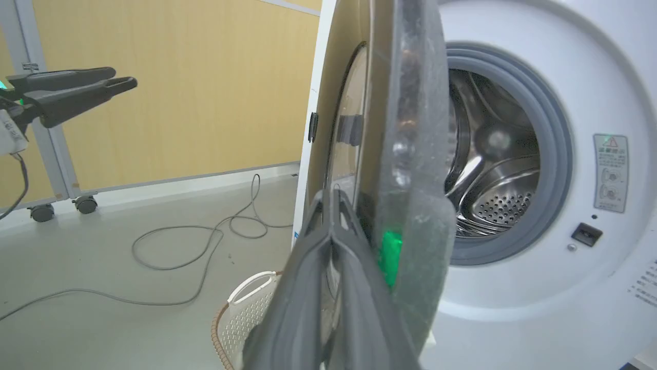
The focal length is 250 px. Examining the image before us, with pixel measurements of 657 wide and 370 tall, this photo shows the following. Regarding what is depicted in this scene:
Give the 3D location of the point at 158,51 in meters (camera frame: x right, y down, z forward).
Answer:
(-0.535, -0.427, 0.774)

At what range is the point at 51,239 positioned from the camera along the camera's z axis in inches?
28.78

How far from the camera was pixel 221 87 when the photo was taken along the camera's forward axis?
942 mm

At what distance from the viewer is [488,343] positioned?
1.210 feet

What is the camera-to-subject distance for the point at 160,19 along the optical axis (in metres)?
0.740

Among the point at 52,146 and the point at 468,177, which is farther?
the point at 52,146

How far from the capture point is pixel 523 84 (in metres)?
0.287

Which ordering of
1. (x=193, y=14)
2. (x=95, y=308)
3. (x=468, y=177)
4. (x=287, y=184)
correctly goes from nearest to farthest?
(x=468, y=177) → (x=95, y=308) → (x=193, y=14) → (x=287, y=184)

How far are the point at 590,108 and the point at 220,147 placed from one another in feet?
3.576

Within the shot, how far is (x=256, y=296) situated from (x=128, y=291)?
369 millimetres

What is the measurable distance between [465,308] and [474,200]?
0.567 ft

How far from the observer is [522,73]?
28.4cm

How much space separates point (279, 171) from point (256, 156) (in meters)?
0.181

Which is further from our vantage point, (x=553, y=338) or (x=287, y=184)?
(x=287, y=184)

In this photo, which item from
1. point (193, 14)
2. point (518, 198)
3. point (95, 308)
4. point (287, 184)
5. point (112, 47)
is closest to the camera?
point (518, 198)

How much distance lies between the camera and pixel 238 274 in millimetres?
739

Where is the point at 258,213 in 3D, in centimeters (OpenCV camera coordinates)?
(-27.6, 11.3, 101.9)

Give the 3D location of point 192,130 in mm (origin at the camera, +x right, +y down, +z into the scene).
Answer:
(-515, -208, 949)

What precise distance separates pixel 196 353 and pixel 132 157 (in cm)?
69.4

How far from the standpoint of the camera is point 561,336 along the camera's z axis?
0.296 metres

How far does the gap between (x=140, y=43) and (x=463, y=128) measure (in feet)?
3.035

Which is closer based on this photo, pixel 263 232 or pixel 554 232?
pixel 554 232

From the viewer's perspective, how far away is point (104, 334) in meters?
0.529
